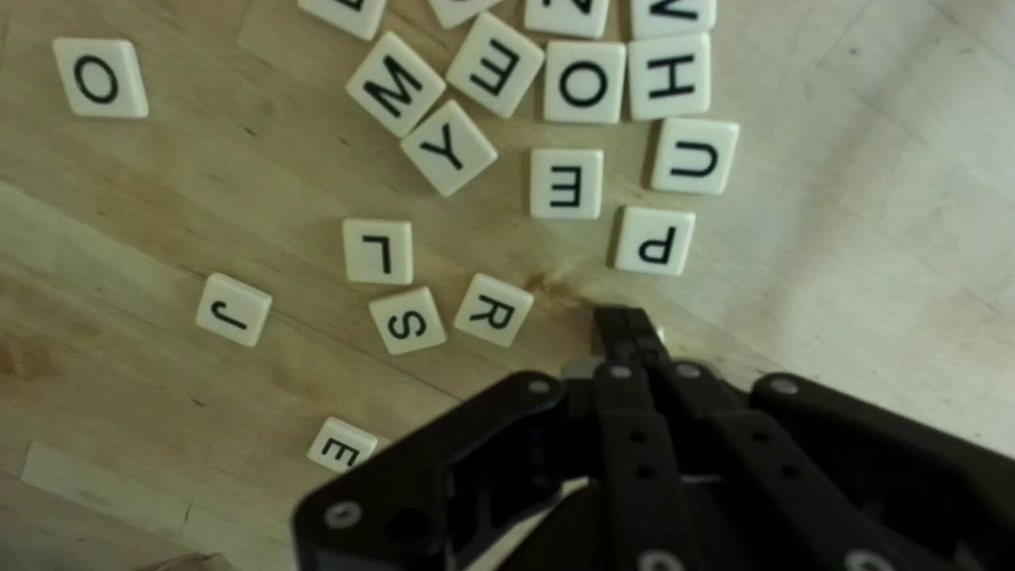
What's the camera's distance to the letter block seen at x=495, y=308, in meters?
0.169 m

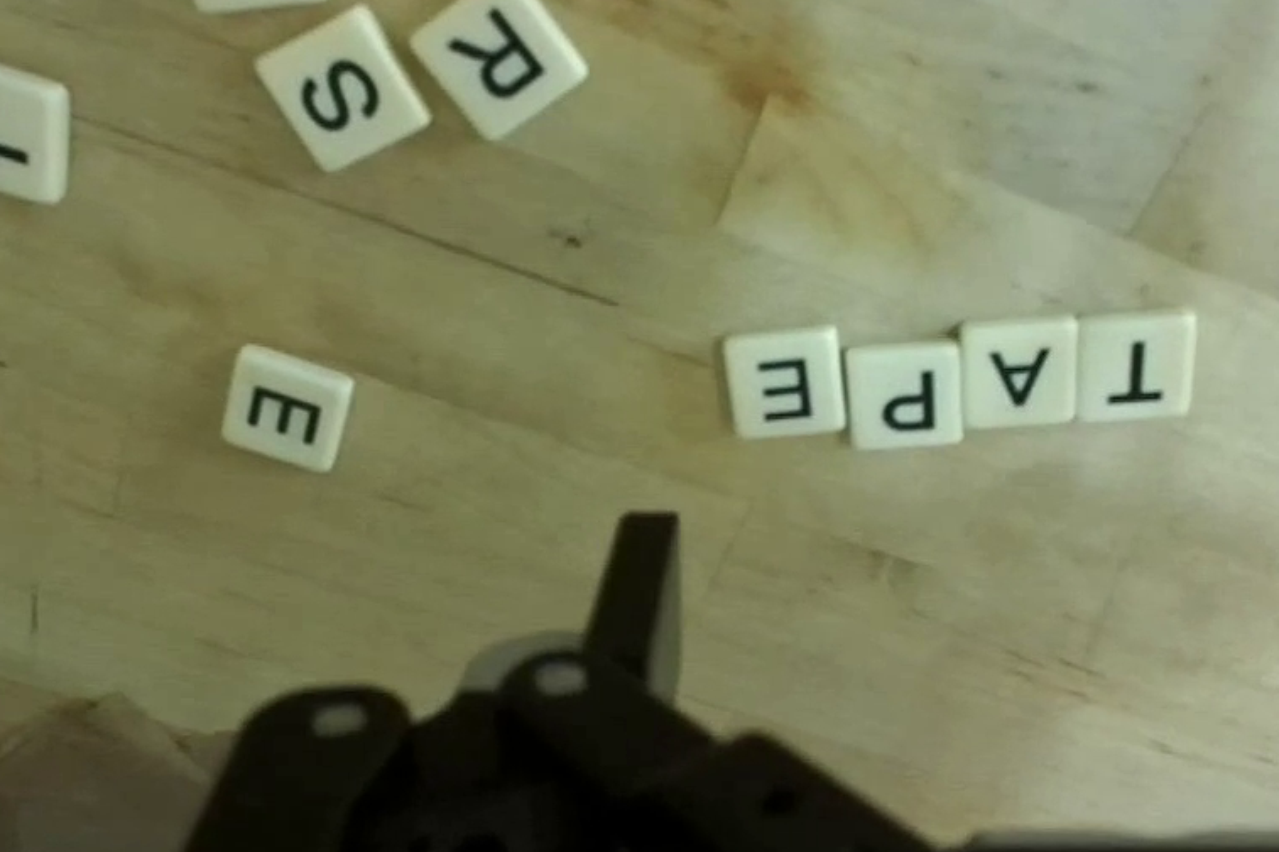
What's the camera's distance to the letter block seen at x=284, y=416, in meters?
0.208 m

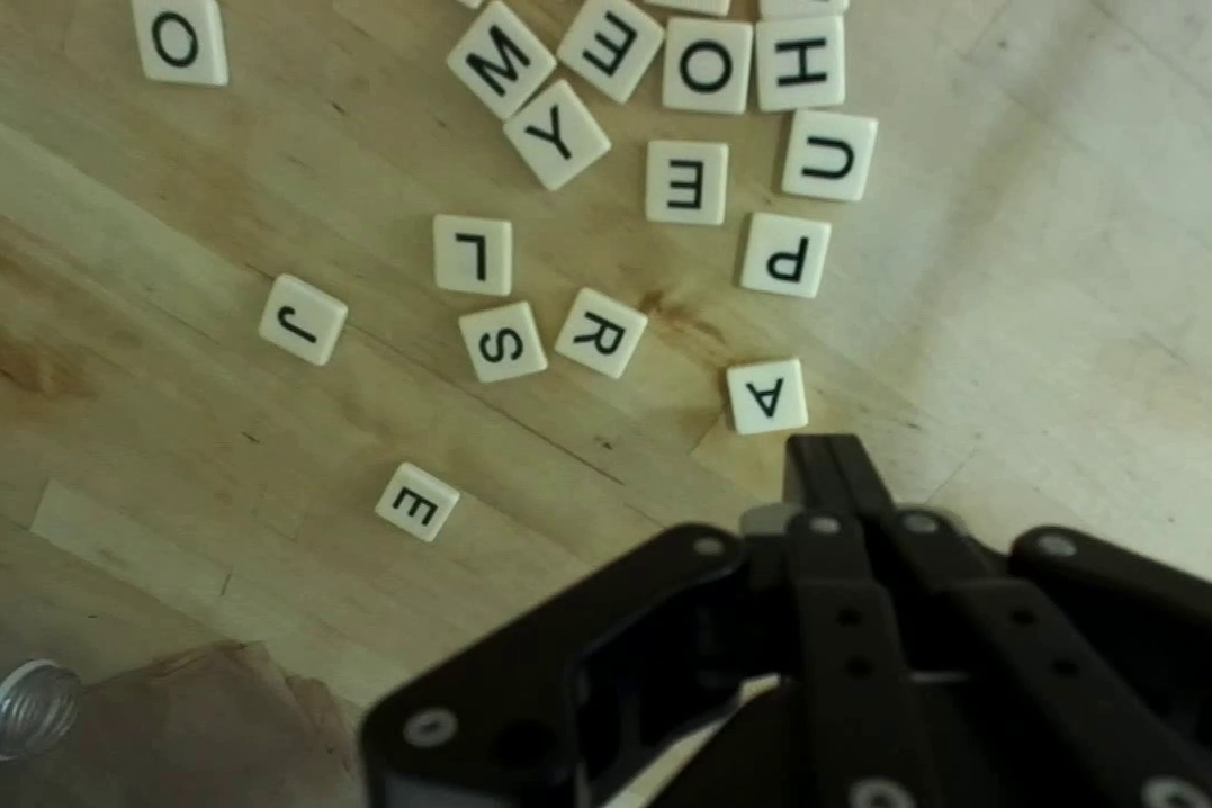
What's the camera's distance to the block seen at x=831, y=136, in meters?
0.186 m

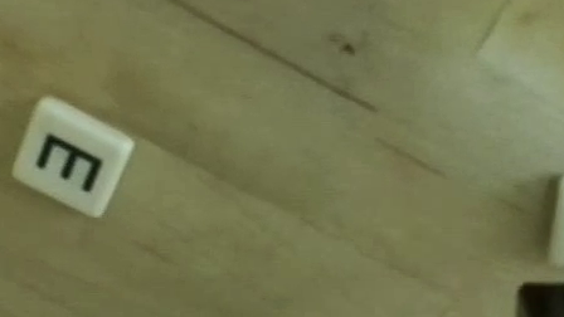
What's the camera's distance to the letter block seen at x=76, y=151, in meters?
0.175 m

